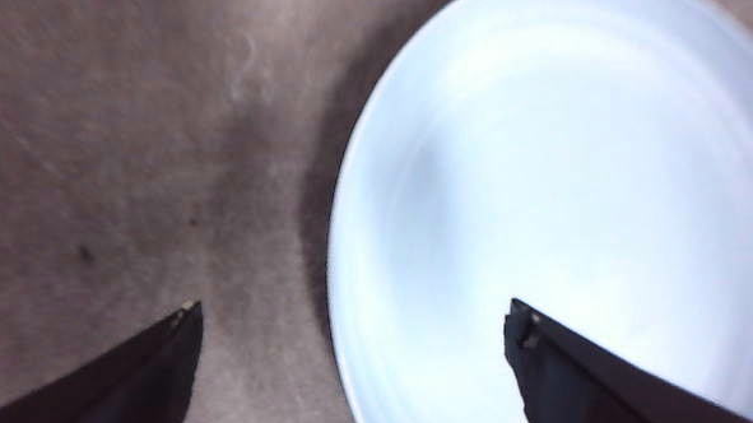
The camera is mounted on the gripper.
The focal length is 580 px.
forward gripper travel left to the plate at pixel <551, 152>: 90 millimeters
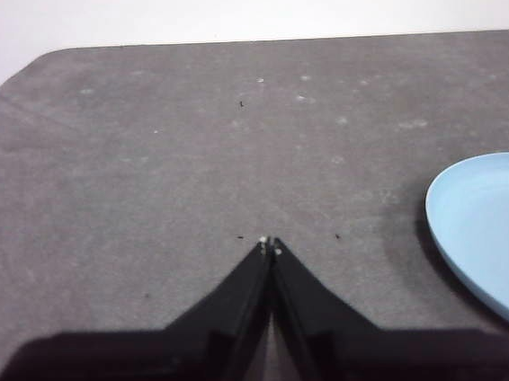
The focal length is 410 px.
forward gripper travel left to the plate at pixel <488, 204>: 190 millimeters
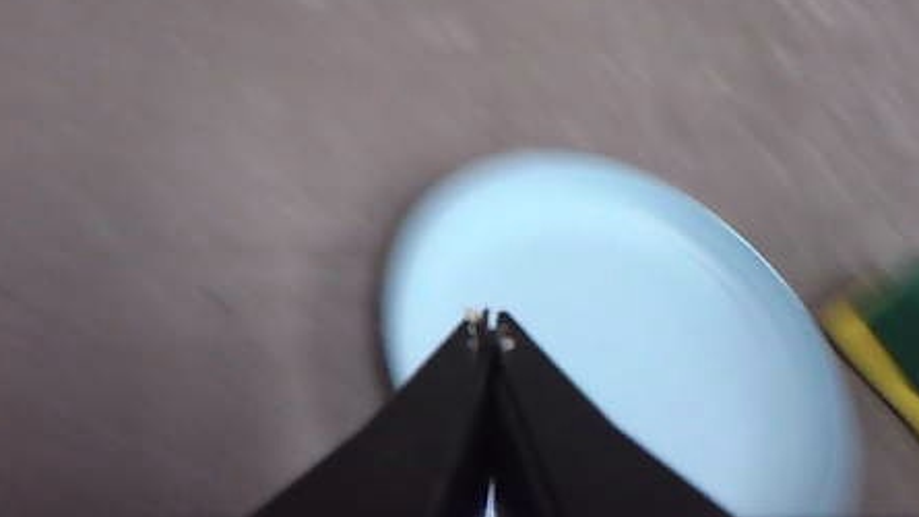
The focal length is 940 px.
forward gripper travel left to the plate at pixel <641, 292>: 267 millimeters
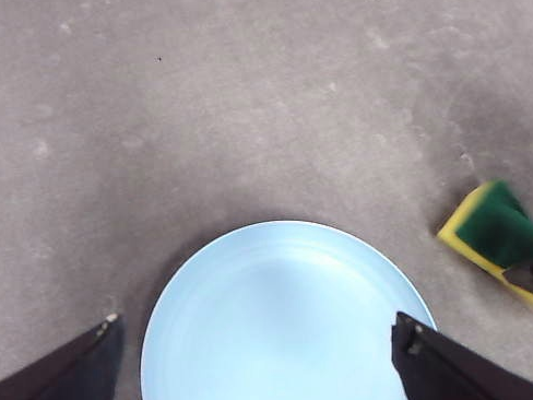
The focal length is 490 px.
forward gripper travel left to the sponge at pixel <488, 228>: 254 millimeters
